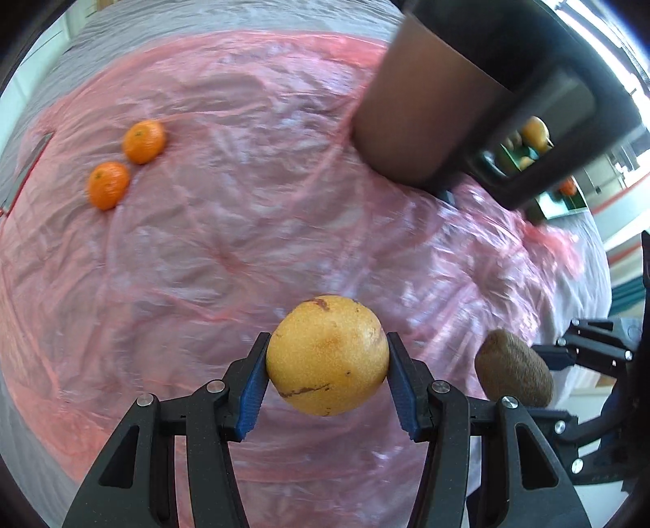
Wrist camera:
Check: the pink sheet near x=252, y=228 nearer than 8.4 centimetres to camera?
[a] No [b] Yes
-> [a] No
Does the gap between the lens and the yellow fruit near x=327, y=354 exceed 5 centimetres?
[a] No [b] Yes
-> [b] Yes
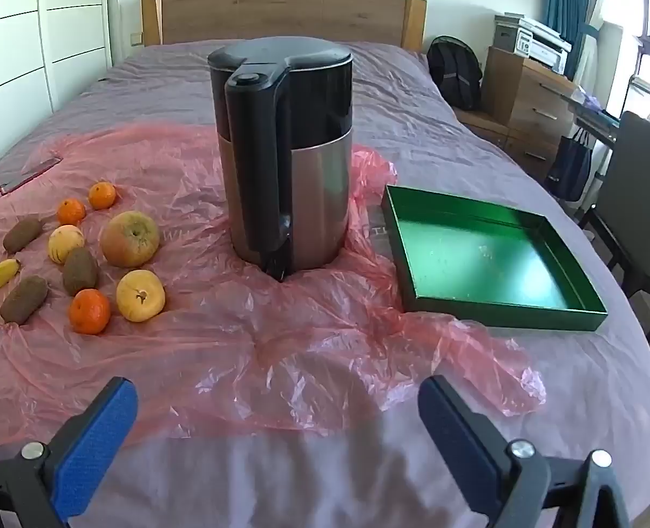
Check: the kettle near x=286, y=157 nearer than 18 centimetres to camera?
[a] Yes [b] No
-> [b] No
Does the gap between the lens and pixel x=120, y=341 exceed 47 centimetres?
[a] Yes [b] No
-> [b] No
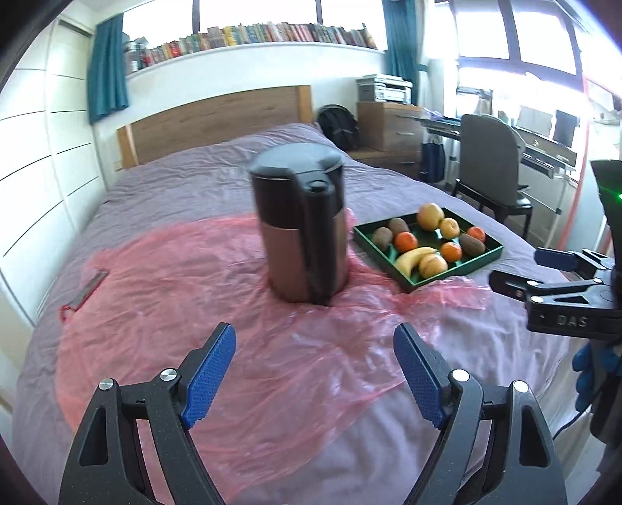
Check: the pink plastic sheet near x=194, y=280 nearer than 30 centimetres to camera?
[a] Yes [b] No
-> [b] No
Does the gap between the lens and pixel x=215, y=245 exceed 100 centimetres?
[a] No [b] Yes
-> [a] No
